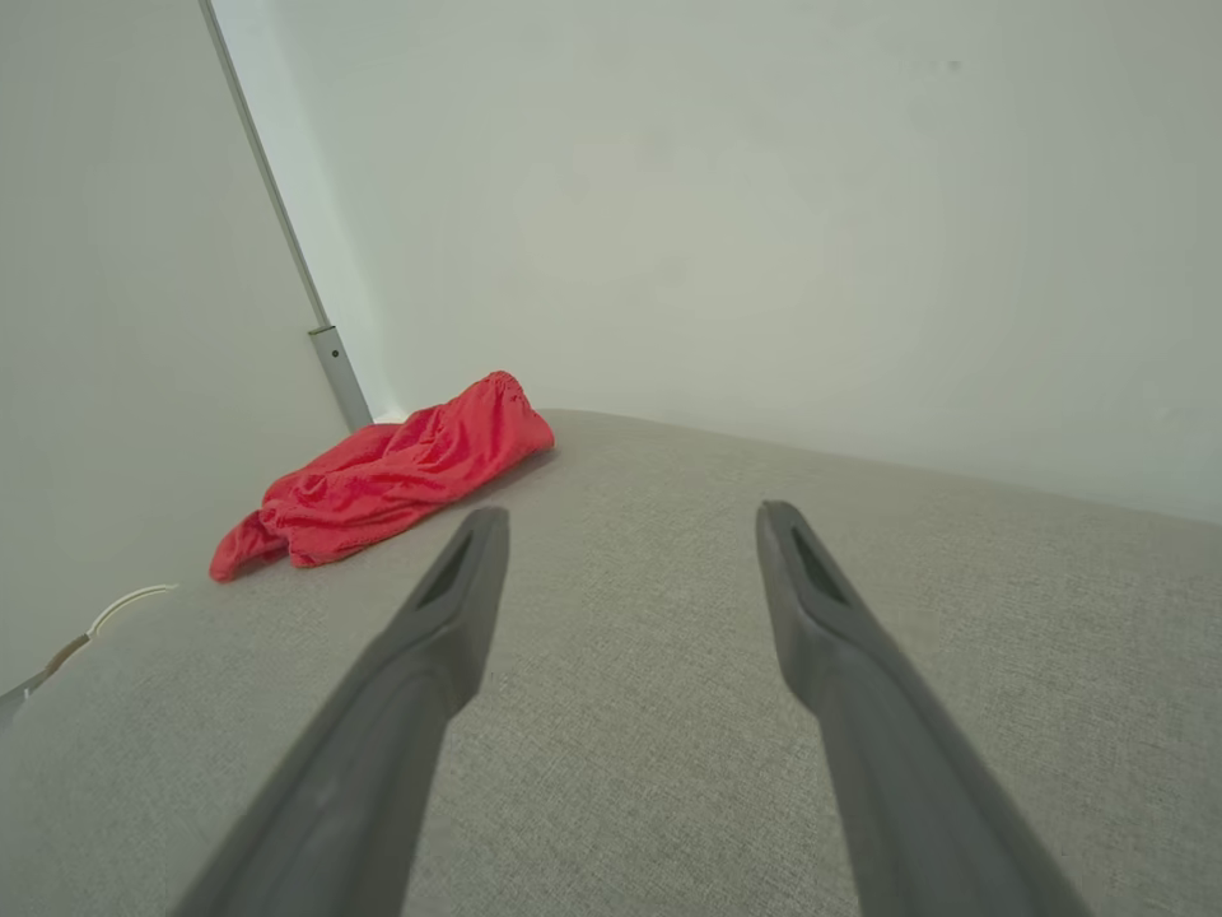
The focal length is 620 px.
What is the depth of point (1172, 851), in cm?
18.0
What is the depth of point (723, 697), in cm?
25.9
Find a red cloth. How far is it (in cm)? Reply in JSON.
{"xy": [407, 466], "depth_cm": 46.6}
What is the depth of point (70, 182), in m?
0.769
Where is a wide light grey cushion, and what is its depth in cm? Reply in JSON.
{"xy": [1199, 676], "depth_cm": 23.0}
